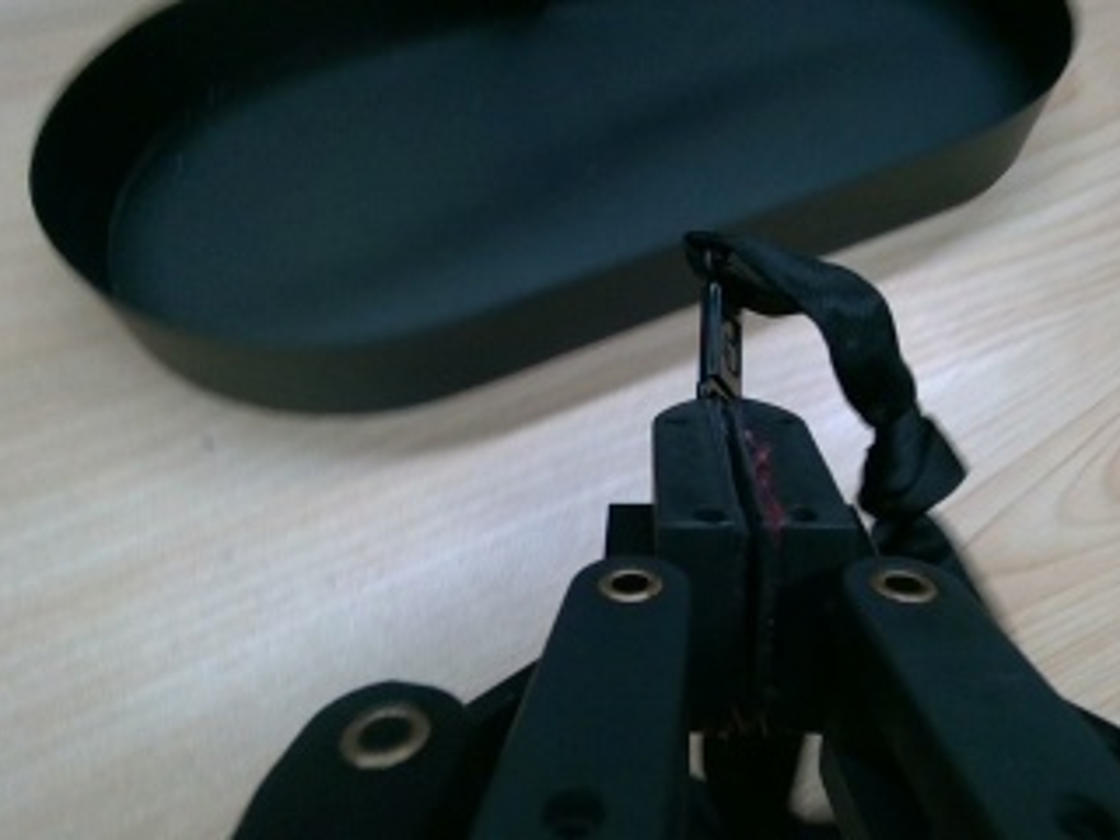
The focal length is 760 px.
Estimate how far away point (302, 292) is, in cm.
20.1
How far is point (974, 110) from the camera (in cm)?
24.7
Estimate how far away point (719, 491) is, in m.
0.087
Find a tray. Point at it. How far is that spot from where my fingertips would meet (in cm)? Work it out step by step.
Where the fingertips would meet: pixel (712, 471), depth ≈ 11.4 cm
Tray: pixel (344, 358), depth ≈ 16.3 cm
Ahead = object depth − fingertip depth = 16.3 − 11.4 = 4.9 cm
Right of the fingertips ≈ -7.5 cm
Down from the fingertips ≈ -2.1 cm
Total distance = √(ahead² + right² + down²) = √(4.9² + (-7.5)² + (-2.1)²) = 9.2 cm
